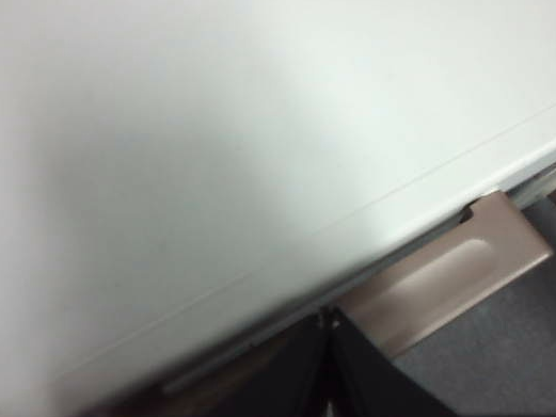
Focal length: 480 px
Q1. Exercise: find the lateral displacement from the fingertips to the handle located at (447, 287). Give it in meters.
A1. right: 0.03 m

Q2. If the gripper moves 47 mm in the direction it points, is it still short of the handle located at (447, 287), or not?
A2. no

